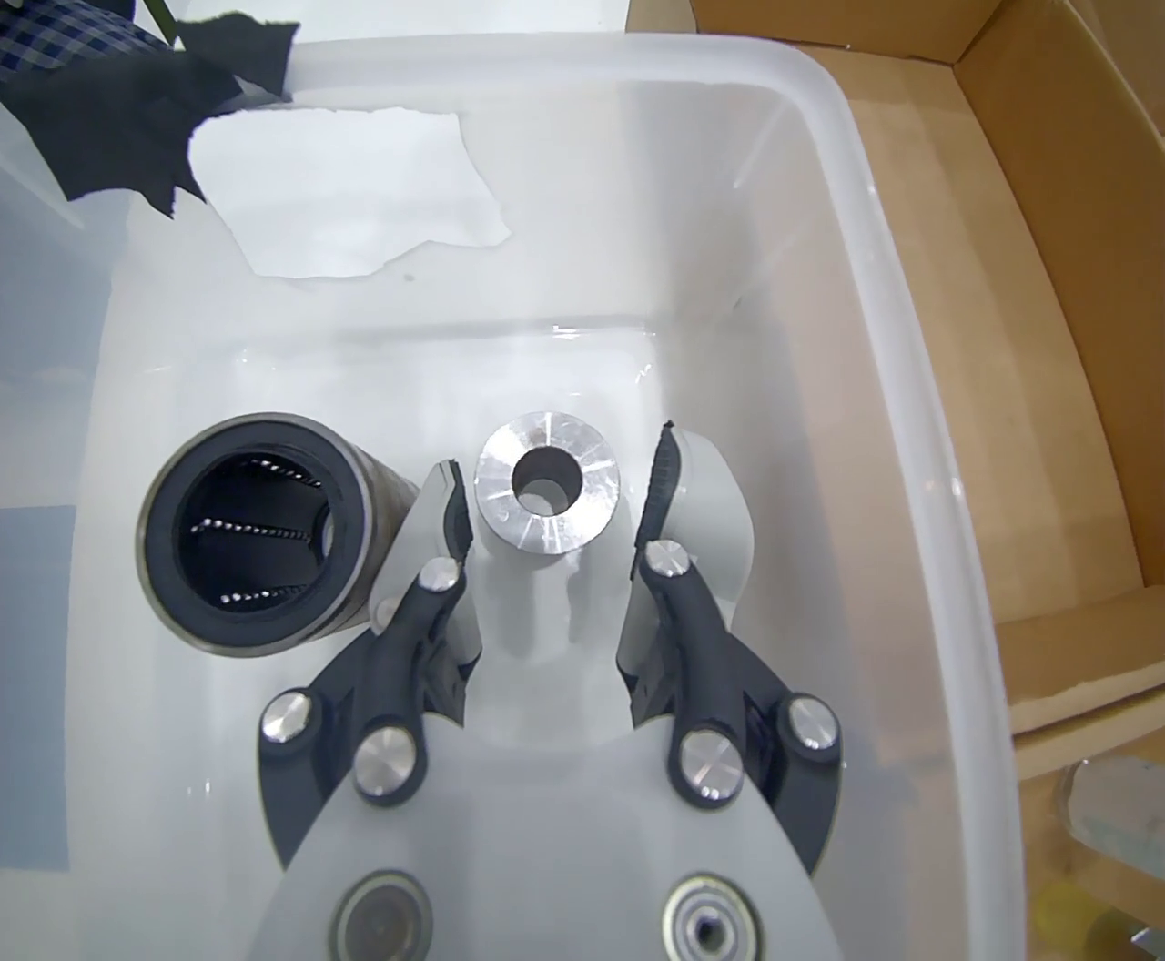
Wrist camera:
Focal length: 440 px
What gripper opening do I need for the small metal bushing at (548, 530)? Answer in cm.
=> 3.8 centimeters
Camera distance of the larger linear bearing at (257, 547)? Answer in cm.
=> 11.3 centimeters
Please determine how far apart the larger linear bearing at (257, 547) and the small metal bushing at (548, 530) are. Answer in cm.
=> 7.6 centimeters
